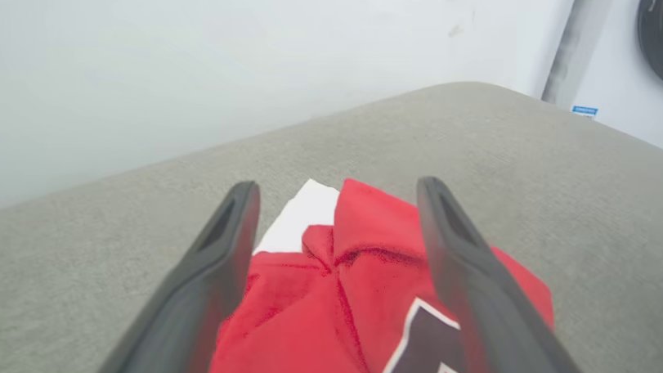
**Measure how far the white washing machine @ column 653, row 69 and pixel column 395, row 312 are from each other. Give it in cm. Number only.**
119.0

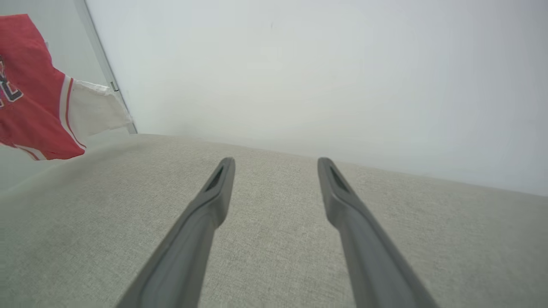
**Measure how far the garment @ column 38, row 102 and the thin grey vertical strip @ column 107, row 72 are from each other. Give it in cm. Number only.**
51.0

